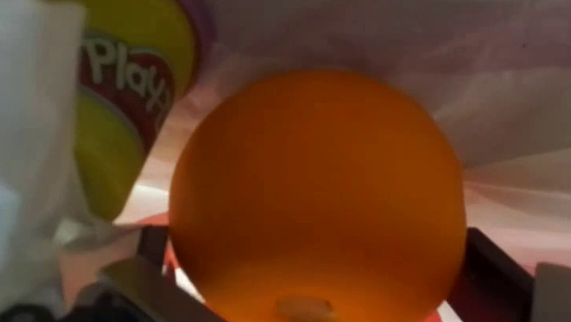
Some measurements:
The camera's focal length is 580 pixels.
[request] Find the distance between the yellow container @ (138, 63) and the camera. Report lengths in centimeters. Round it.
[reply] About 12 cm.
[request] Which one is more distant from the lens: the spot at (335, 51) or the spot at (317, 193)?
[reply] I'd go with the spot at (335, 51).
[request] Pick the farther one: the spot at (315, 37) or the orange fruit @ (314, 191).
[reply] The spot at (315, 37) is deeper.
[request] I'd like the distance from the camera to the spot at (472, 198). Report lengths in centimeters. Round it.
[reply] Estimated at 18 cm.
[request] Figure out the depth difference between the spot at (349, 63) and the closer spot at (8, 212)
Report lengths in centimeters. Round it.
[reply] About 6 cm further away.
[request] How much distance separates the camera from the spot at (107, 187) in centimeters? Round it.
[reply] About 12 cm.
